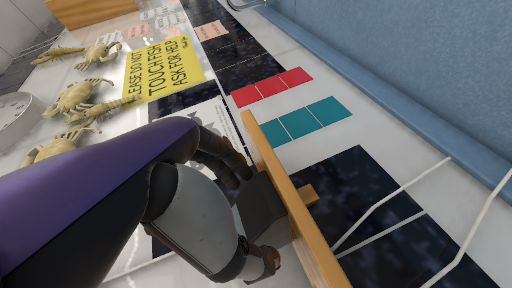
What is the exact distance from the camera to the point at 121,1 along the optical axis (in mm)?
1495

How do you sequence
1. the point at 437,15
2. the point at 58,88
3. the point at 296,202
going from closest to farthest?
the point at 296,202, the point at 437,15, the point at 58,88

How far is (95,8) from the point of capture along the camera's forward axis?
4.822ft

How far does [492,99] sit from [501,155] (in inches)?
4.93

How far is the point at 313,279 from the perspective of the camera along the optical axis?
0.882 ft

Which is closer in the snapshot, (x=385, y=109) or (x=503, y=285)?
(x=503, y=285)

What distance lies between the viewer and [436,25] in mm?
413

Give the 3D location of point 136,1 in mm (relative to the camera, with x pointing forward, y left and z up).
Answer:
(1605, 1037, 1236)

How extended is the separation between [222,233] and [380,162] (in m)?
0.454

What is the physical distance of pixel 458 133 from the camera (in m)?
0.441

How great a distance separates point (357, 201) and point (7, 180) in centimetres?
47.0

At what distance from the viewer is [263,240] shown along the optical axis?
26.5 cm

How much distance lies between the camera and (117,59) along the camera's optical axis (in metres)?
1.042

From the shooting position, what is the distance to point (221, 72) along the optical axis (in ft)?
2.600

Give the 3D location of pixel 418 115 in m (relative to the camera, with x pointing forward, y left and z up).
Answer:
(0.489, -0.429, 0.075)

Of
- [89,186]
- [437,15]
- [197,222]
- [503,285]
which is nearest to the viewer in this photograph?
[89,186]

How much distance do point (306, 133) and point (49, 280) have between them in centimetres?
52.1

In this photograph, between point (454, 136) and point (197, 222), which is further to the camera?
point (454, 136)

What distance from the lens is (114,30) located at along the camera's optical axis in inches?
53.35

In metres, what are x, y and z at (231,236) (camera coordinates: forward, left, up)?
(0.142, 0.019, -0.071)

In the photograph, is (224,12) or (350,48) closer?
(350,48)

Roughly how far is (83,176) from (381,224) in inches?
18.07

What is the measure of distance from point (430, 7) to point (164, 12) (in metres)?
1.640
